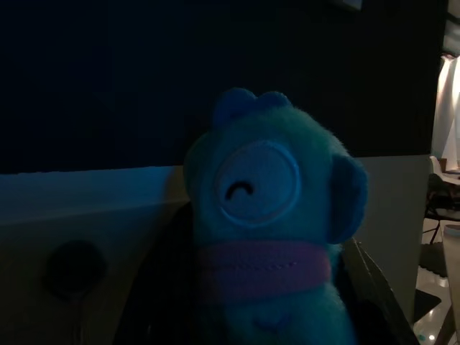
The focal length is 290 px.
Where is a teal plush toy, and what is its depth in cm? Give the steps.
Location: (277, 190)
Opposite edges: (194, 216), (362, 216)
Apparent span = 362 - 194 = 168 px
Physical span ≈ 4.3 cm
Depth = focal length · physical span / apparent span = 290 · 4.3 / 168 = 7.4 cm
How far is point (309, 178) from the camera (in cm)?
7.3
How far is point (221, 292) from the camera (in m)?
0.066
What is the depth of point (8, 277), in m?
0.093
